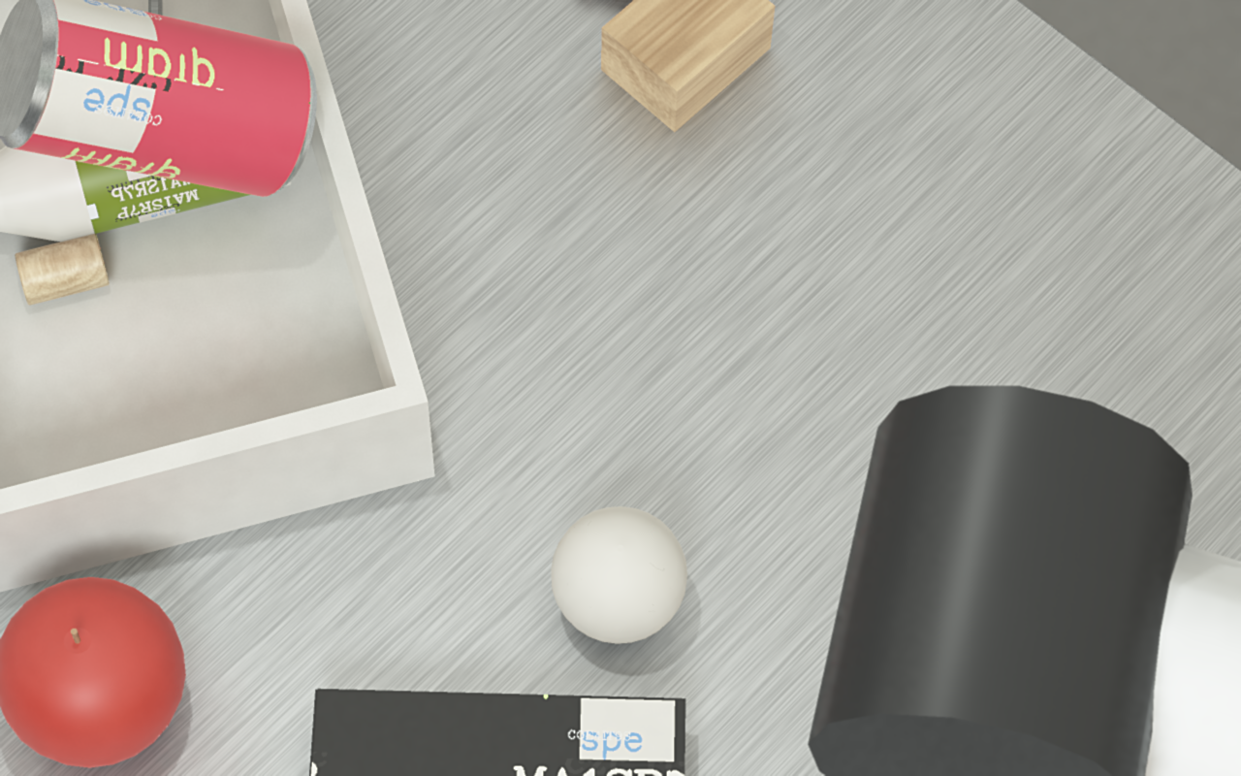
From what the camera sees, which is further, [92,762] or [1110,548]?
[92,762]

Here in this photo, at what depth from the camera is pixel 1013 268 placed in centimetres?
137.3

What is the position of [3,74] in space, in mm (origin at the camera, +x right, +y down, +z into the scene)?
(-253, -129, 1259)

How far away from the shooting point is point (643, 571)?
1248 millimetres

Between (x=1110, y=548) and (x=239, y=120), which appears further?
(x=239, y=120)

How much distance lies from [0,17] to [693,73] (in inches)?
12.76

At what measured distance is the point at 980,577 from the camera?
2.593ft

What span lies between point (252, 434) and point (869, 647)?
0.500 metres

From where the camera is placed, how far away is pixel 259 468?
1.265 meters

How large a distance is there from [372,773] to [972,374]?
0.322 metres

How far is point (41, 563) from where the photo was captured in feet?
4.212

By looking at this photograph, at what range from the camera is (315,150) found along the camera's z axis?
4.509 ft

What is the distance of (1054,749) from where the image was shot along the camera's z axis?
777 millimetres

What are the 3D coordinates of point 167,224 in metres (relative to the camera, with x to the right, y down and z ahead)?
(-0.203, -0.073, 1.372)

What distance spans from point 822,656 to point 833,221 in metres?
0.209

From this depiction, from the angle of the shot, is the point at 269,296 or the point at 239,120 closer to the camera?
the point at 239,120

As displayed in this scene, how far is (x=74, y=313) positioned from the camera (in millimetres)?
1352
